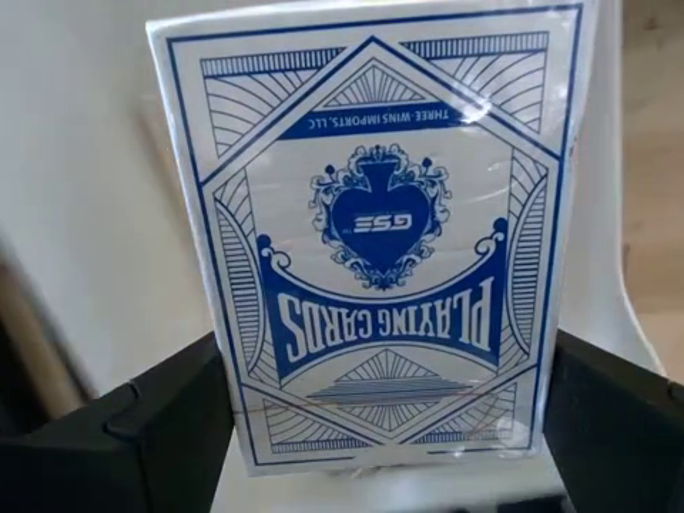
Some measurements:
The depth of the spot at pixel (80, 311) is 19.7 cm.
Relative to the camera, the spot at pixel (473, 419) sits at a depth of 9.4 cm.
In this image, the depth of the spot at pixel (24, 422) is roughly 22.5 cm.
From the lens, the spot at pixel (416, 433) is about 9.6 cm away.
The spot at pixel (4, 436) is more remote from the camera than the spot at pixel (356, 113) by 14.9 cm.
In camera coordinates, the spot at pixel (425, 311) has a depth of 8.5 cm.
